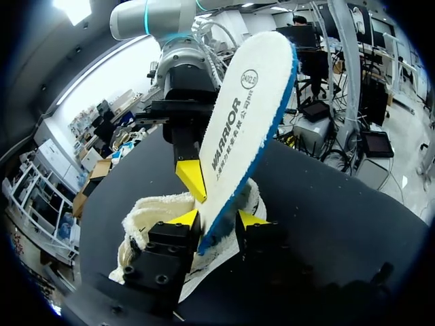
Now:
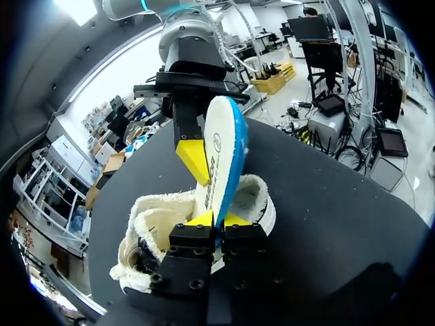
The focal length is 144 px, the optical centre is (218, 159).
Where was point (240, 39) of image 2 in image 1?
[227, 45]
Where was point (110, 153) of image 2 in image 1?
[96, 159]
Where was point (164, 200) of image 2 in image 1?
[163, 201]
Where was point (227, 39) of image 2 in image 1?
[215, 45]
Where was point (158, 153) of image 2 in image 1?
[148, 158]
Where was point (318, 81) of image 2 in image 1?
[303, 88]
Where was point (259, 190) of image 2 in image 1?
[250, 189]
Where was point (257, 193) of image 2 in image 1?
[248, 192]
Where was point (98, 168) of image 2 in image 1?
[84, 174]
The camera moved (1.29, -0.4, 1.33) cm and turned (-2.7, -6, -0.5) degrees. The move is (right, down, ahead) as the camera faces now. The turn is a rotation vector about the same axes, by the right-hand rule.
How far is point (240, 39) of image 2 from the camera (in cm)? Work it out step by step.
In image 1: (227, 45)
Lens distortion: too large to triangulate
Depth by eye ≈ 403.0 cm
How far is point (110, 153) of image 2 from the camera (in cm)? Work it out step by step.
In image 1: (96, 159)
Lens distortion: too large to triangulate
Depth by eye ≈ 297.8 cm
